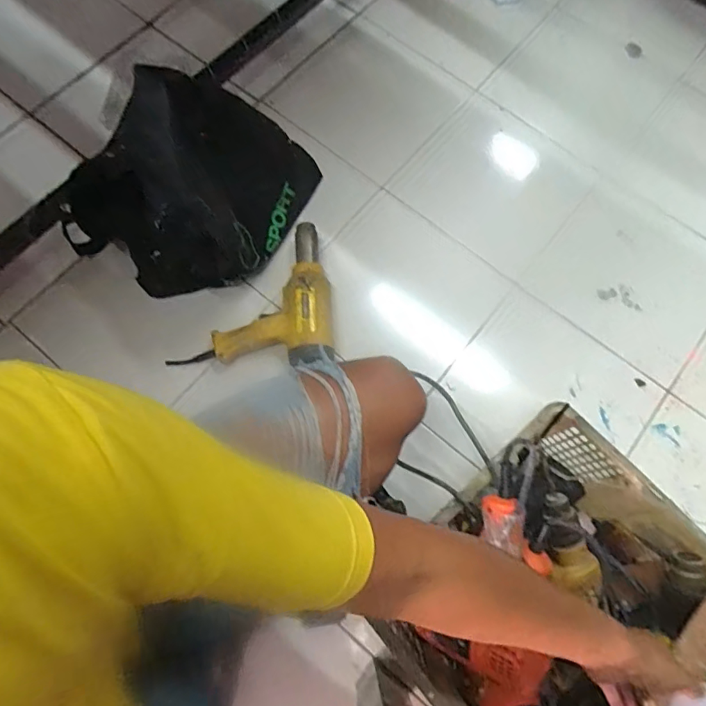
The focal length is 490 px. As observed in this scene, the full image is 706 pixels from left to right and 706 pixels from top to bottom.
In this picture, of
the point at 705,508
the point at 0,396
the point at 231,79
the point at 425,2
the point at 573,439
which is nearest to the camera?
the point at 0,396

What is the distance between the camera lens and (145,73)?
0.648 m

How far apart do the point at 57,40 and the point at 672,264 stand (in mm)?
1263

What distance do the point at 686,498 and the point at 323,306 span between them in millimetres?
620

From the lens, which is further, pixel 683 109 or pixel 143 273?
pixel 683 109

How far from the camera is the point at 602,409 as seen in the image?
767 mm

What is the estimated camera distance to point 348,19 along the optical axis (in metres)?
0.950

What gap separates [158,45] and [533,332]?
88.3 cm

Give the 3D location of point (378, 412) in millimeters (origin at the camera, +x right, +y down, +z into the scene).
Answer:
(28, 66, 535)

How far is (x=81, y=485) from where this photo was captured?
191mm

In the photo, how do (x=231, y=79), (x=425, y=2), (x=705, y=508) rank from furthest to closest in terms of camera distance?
(x=425, y=2) → (x=231, y=79) → (x=705, y=508)

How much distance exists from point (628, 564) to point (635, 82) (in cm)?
87.0

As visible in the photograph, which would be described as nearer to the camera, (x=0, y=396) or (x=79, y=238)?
(x=0, y=396)

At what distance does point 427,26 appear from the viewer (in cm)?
100.4

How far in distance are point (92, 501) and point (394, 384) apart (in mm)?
385

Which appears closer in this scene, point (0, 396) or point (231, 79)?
point (0, 396)

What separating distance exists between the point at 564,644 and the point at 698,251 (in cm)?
74.7

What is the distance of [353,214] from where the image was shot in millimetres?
849

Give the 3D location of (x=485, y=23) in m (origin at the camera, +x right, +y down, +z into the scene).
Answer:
(0.276, -0.687, 1.012)

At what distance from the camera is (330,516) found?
303 mm

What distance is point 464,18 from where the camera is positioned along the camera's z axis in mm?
1005

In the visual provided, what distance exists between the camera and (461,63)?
1068 millimetres

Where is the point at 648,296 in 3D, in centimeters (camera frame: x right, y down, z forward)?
(49.8, -9.6, 81.9)
